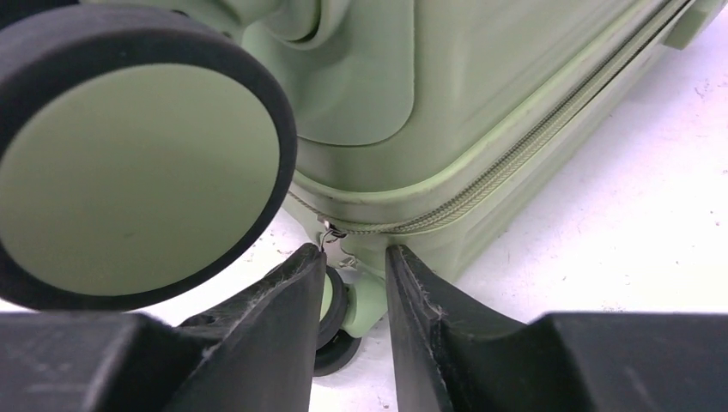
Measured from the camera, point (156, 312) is 10in away.
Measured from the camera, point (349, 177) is 4in away.
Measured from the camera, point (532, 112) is 5in away.
